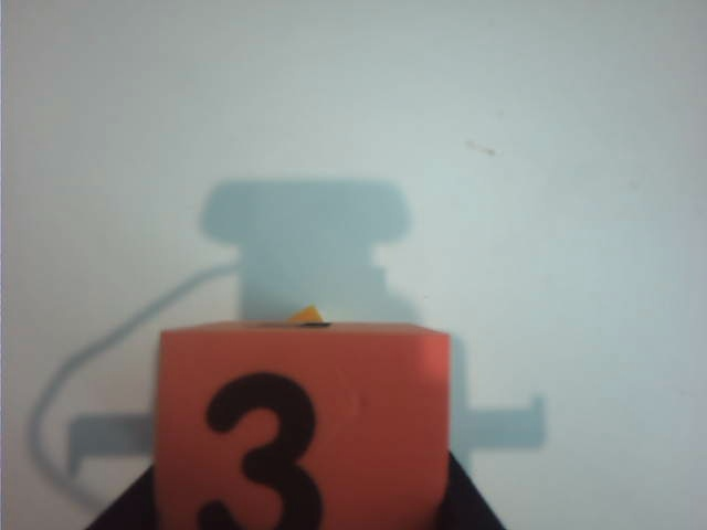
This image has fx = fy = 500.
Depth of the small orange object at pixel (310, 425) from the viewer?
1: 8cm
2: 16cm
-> 1
